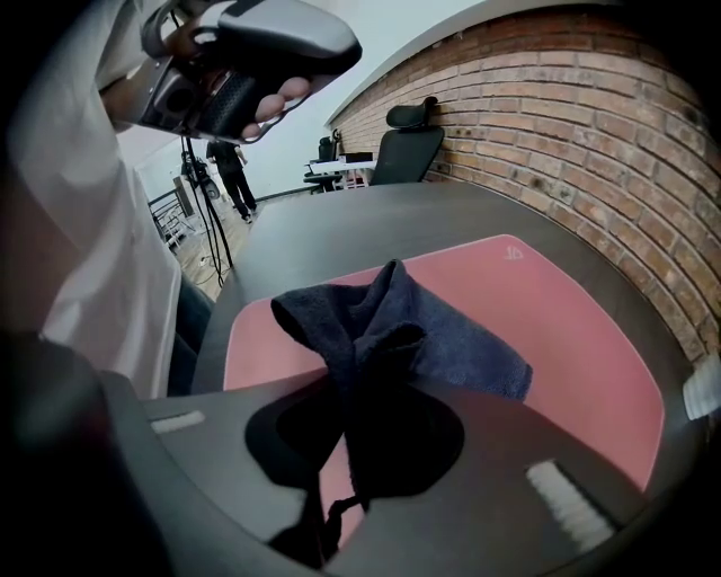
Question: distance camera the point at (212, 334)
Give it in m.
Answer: 0.144 meters.

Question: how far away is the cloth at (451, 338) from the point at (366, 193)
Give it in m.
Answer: 0.460 meters.

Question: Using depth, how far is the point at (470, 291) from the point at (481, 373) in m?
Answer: 0.086 meters.

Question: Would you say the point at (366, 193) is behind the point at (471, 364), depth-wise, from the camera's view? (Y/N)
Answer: Y.

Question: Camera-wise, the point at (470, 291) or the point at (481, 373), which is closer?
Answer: The point at (481, 373).

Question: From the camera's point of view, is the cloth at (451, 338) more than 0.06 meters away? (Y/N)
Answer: Y.

